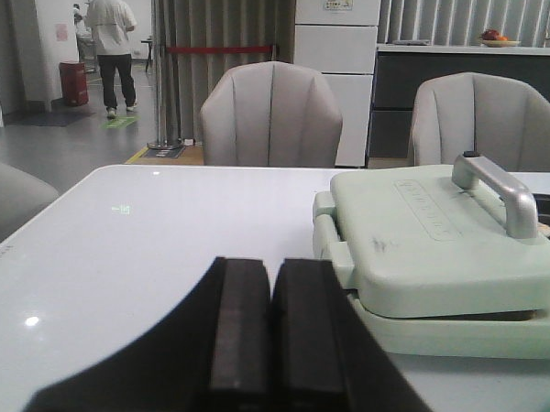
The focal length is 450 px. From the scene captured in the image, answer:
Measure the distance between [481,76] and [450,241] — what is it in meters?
1.218

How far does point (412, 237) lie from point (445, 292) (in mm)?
65

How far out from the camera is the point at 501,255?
14.29 inches

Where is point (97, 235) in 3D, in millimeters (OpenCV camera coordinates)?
(-244, 41, 623)

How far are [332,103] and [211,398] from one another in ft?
5.026

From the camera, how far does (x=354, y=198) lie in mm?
489

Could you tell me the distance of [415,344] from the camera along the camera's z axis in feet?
1.194

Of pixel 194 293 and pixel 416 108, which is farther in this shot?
pixel 416 108

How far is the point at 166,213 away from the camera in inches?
27.56

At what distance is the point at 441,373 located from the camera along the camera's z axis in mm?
386

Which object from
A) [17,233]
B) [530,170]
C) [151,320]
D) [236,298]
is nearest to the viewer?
[236,298]

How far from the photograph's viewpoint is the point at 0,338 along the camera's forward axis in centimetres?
41.8

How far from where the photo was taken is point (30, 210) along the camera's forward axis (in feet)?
2.367

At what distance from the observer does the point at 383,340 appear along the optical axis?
364mm

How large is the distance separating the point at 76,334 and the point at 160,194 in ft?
1.246

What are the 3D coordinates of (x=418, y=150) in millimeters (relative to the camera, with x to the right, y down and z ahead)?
(412, -160, 1290)

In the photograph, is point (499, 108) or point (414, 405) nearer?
point (414, 405)

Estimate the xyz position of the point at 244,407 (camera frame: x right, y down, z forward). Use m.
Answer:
(-0.005, 0.032, 0.073)

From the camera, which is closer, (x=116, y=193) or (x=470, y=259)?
(x=470, y=259)

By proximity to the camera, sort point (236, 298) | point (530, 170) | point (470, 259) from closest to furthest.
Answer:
1. point (236, 298)
2. point (470, 259)
3. point (530, 170)

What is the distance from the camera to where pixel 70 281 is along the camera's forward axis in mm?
514

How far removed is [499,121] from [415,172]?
1009 mm

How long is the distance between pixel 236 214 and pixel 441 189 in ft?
1.065
